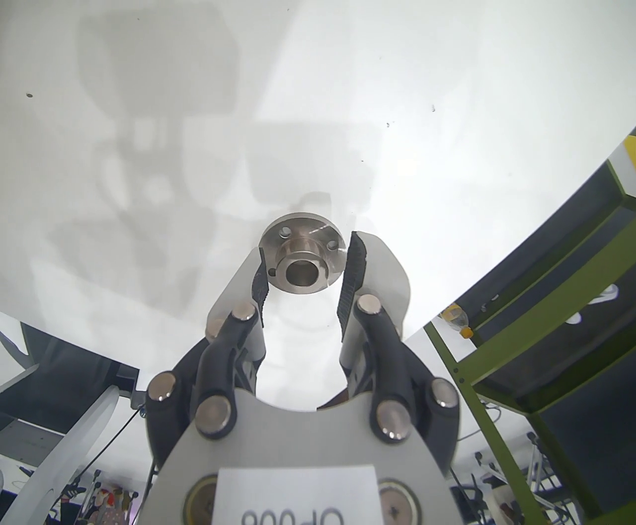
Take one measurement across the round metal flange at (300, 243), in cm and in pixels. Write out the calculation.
Actual span: about 4.6 cm
Opposite edges: (292, 213), (315, 292)
Span in pixels = sqrt((315 - 292)^2 + (292 - 213)^2) = 82 px
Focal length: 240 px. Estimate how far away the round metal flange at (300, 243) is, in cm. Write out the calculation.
Distance = focal length * actual span / span in pixels = 240 * 4.6 / 82 = 13.5 cm
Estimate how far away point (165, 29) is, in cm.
9.3
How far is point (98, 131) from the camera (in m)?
0.113
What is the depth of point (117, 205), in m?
0.133
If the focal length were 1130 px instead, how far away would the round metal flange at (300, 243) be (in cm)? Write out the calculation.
Distance = focal length * actual span / span in pixels = 1130 * 4.6 / 82 = 63.4 cm
